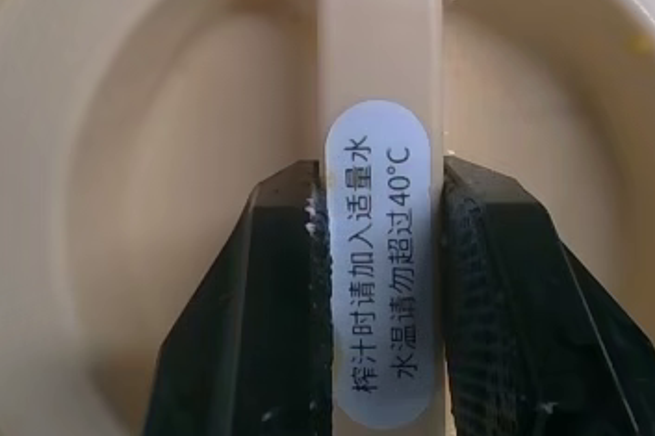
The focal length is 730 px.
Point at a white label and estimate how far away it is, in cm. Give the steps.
Pixel: (375, 147)
Edges: (375, 100), (387, 427)
Size in the image = √((387 - 375)² + (427 - 100)²) = 327 px
True size ≈ 4.1 cm
Distance = focal length · true size / size in the image = 730 · 4.1 / 327 = 9.2 cm
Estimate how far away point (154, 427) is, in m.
0.061
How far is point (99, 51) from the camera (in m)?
0.100
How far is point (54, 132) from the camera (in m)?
0.100
